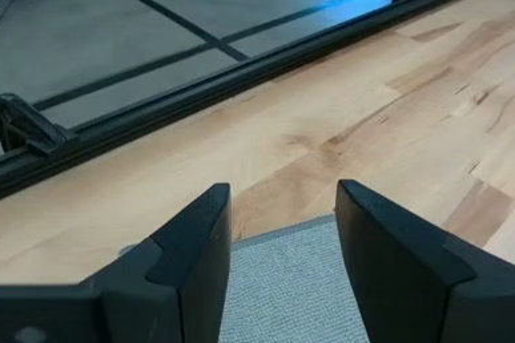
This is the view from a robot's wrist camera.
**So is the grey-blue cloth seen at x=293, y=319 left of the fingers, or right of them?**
Right for the grey-blue cloth seen at x=293, y=319.

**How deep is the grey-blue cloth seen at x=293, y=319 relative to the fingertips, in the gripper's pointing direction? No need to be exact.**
8 cm in the pointing direction.

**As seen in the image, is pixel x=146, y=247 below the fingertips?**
Yes.

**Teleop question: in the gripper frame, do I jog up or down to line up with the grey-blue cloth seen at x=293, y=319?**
It's down.

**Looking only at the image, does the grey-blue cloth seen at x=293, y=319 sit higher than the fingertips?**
No.

